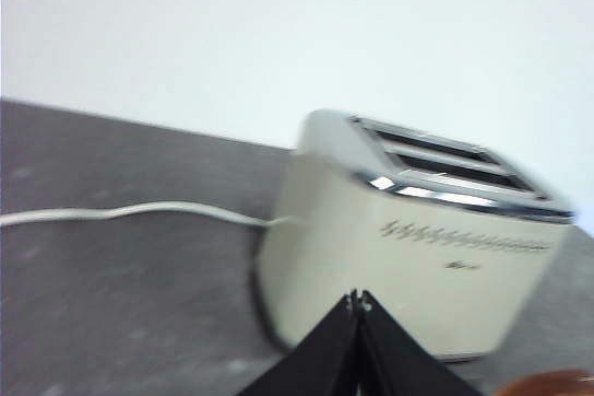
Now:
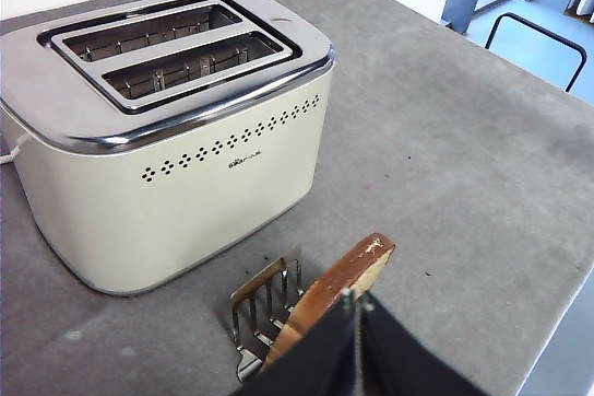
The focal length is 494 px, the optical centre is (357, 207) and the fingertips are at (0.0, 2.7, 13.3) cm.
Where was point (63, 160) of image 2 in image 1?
[334, 186]
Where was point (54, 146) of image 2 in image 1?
[334, 173]
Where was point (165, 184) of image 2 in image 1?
[393, 248]
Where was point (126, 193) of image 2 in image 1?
[361, 237]
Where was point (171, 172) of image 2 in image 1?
[403, 239]
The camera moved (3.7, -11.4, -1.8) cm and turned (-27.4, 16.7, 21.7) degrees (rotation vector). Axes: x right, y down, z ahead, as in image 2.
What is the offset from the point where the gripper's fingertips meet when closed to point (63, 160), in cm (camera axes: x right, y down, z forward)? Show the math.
Match in image 1: (334, 186)
Lens distortion: small
With the camera's turn undone = (334, 186) rotated by (27.4, -16.7, -21.7) degrees = (110, -37)
Parallax in y = -37 − 160 = -197 px
Pixels from centre = -37 − 207 = -244 px
Depth = (focal length × move down − pixels from centre × move ahead) / parallax = (494 × (-11.4) − (-244) × (-1.8)) / (-197) = (-5631.6 − 439.2) / (-197) = -6070.8 / (-197) = 30.8 cm
Right of the camera ≈ -18.1 cm
Down from the camera ≈ -2.9 cm
Offset = (right, down, depth) − fingertips = (-18.1, -2.9, 30.8) − (0.0, 2.7, 13.3) = (-18.1, -5.6, 17.5) cm
Between the fingers? no
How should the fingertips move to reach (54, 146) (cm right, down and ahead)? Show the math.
Match in image 1: (334, 173)
Lens distortion: small
With the camera's turn undone = (334, 173) rotated by (27.4, -16.7, -21.7) degrees = (101, -54)
Parallax in y = -54 − 146 = -200 px
Pixels from centre = -54 − 207 = -261 px
Depth = (focal length × move down − pixels from centre × move ahead) / parallax = (494 × (-11.4) − (-261) × (-1.8)) / (-200) = (-5631.6 − 469.8) / (-200) = -6101.4 / (-200) = 30.5 cm
Right of the camera = (x − centre x) × depth / focal length = (54 − 357) × 30.5 / 494 = -18.7 cm
Down from the camera = (y − centre y) × depth / focal length = (146 − 207) × 30.5 / 494 = -3.8 cm
Offset = (right, down, depth) − fingertips = (-18.7, -3.8, 30.5) − (0.0, 2.7, 13.3) = (-18.7, -6.5, 17.2) cm
Between the fingers? no
